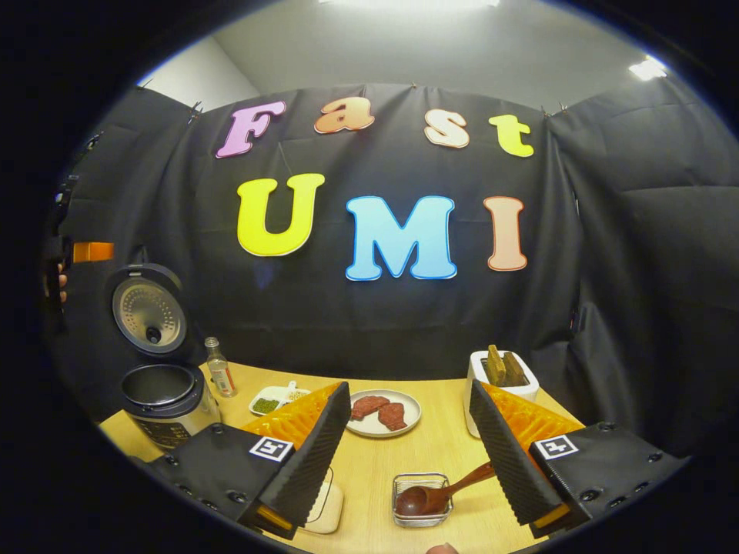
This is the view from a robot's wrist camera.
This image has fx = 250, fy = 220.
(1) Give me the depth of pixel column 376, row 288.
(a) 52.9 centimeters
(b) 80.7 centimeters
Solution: b
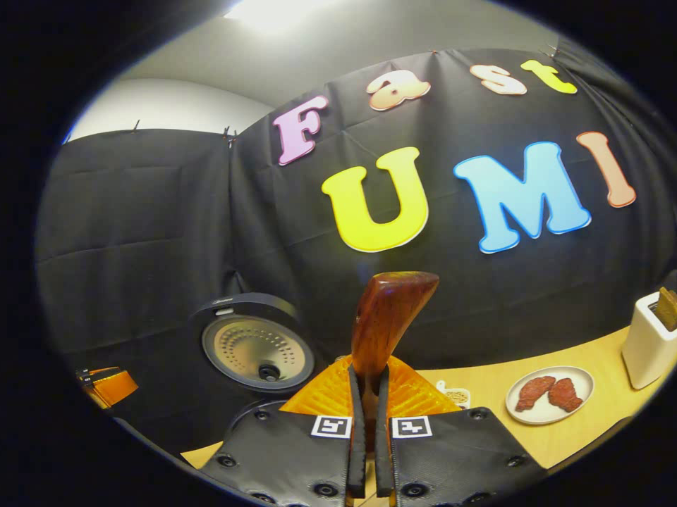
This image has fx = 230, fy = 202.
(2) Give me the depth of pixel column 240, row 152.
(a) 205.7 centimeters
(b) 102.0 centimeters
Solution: b
